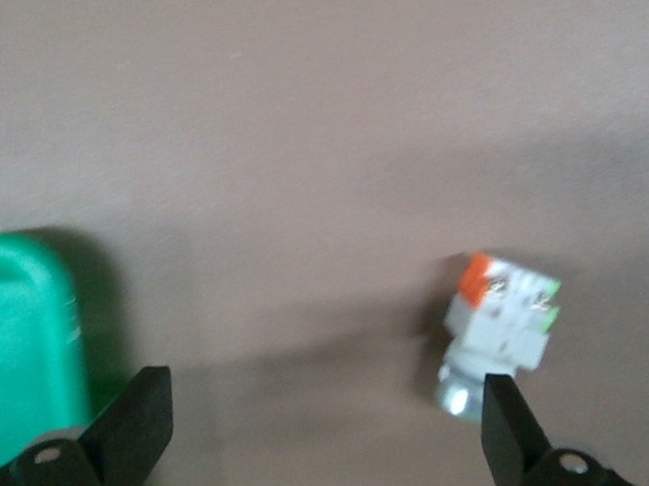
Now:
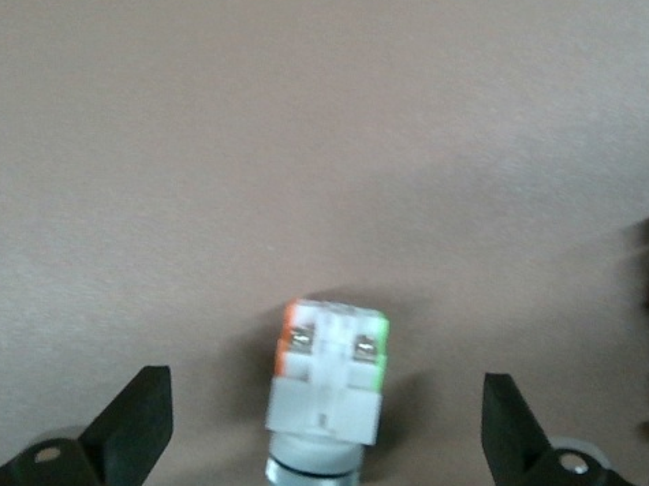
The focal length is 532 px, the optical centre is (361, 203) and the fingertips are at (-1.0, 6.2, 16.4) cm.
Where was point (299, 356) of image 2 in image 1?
[496, 299]
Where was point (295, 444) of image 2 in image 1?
[478, 360]
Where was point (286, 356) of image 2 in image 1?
[485, 297]
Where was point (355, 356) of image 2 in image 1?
[536, 306]
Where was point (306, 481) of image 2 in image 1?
[479, 386]
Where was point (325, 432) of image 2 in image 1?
[503, 355]
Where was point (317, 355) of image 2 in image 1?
[509, 300]
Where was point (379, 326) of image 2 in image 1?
[554, 288]
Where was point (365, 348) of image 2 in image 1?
[543, 301]
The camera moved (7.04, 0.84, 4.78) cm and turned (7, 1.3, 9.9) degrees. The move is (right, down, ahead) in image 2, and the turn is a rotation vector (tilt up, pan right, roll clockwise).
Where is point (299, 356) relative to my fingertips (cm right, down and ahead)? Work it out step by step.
Same point in image 1: (496, 299)
Lens distortion: small
Corrected for the turn = (496, 299) rotated by (-7, -1.3, -9.9) degrees = (507, 342)
Parallax in x = 507 - 299 = 208 px
Pixels from centre = 507 - 361 = 146 px
Depth = (focal length * move right - pixels from centre * move ahead) / parallax = (532 * 7.04 - 146 * 4.78) / 208 = (3745.28 - 697.88) / 208 = 3047.4 / 208 = 14.7 cm
Right of the camera = (x - centre x) * depth / focal length = (299 - 361) * 14.7 / 532 = -1.7 cm
Down from the camera = (y - centre y) * depth / focal length = (356 - 203) * 14.7 / 532 = 4.2 cm
From the fingertips = (right, down, depth) - fingertips = (-1.7, 4.2, 14.7) - (-1.0, 6.2, 16.4) = (-0.7, -2.0, -1.7) cm
Would closing now pinch that exact spot? no
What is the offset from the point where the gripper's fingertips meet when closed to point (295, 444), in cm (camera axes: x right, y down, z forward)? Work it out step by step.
Same point in image 1: (478, 360)
Lens distortion: small
Corrected for the turn = (478, 360) rotated by (-7, -1.3, -9.9) degrees = (502, 409)
Parallax in x = 502 - 295 = 207 px
Pixels from centre = 502 - 361 = 141 px
Depth = (focal length * move right - pixels from centre * move ahead) / parallax = (532 * 7.04 - 141 * 4.78) / 207 = (3745.28 - 673.98) / 207 = 3071.3 / 207 = 14.8 cm
Right of the camera = (x - centre x) * depth / focal length = (295 - 361) * 14.8 / 532 = -1.8 cm
Down from the camera = (y - centre y) * depth / focal length = (444 - 203) * 14.8 / 532 = 6.7 cm
From the fingertips = (right, down, depth) - fingertips = (-1.8, 6.7, 14.8) - (-1.0, 6.2, 16.4) = (-0.8, 0.5, -1.6) cm
Would closing now pinch that exact spot? yes
